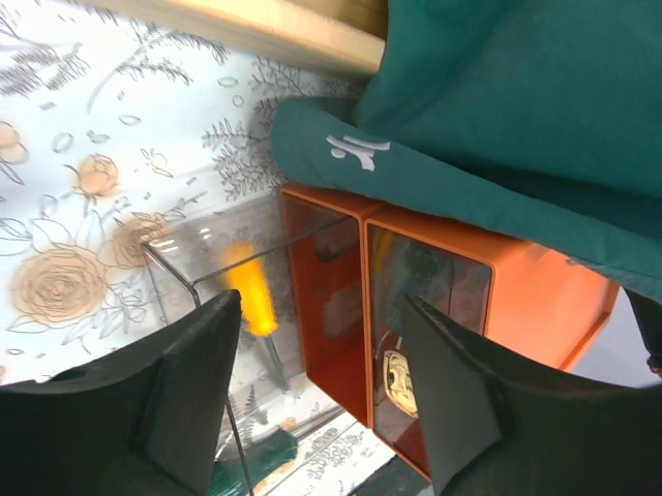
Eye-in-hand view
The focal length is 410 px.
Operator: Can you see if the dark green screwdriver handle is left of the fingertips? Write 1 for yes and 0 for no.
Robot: 1
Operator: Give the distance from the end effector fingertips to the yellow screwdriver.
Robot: 3.5 inches
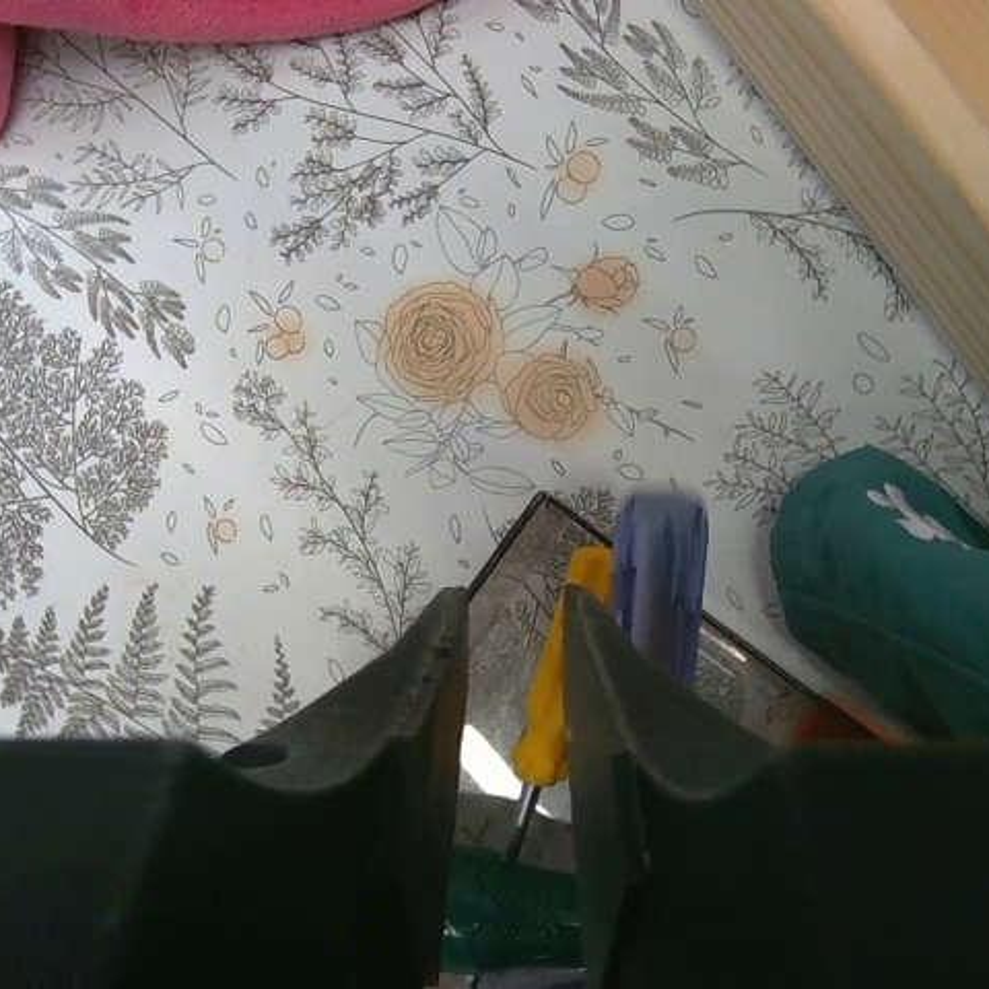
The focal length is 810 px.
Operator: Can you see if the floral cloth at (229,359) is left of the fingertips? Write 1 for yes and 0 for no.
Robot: 1
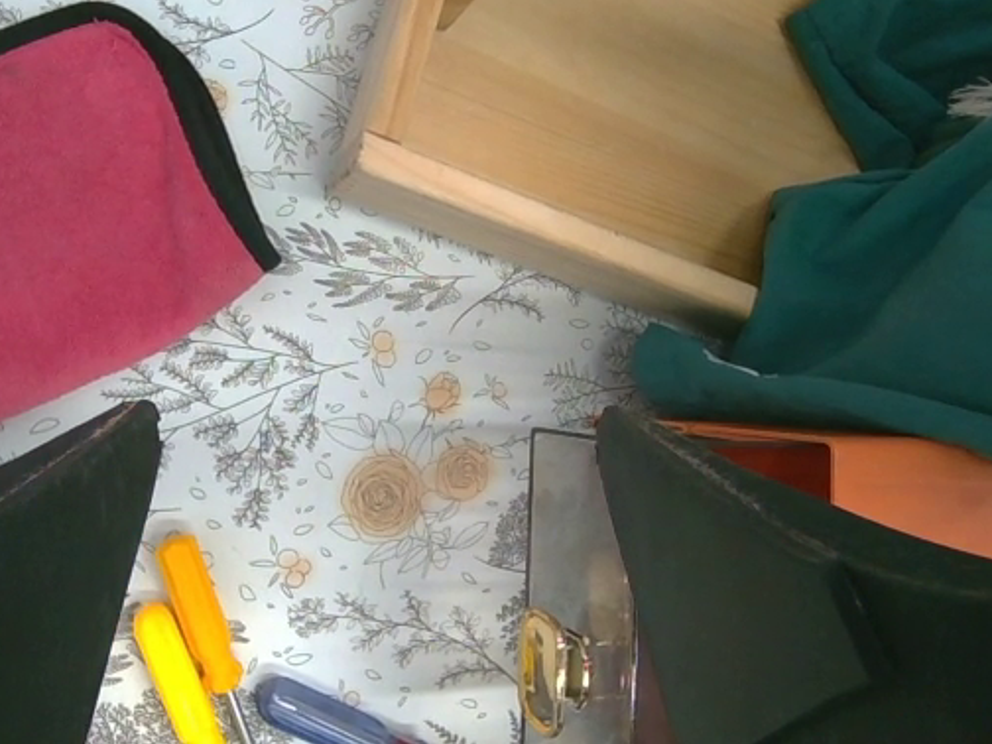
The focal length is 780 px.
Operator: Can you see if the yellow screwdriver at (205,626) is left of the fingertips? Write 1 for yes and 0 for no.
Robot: 1
